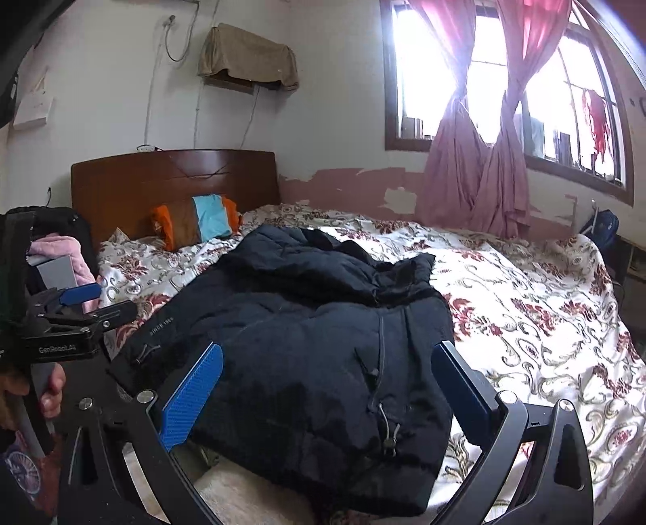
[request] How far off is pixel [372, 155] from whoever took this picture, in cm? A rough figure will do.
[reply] 142 centimeters.
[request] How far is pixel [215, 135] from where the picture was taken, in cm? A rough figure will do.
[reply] 142 centimeters.
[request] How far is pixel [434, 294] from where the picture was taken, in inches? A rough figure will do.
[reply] 16 inches.
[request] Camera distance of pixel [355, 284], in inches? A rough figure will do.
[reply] 18 inches.
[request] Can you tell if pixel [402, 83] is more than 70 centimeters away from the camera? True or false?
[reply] True.
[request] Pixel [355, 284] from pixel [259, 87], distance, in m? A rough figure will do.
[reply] 1.89 meters.
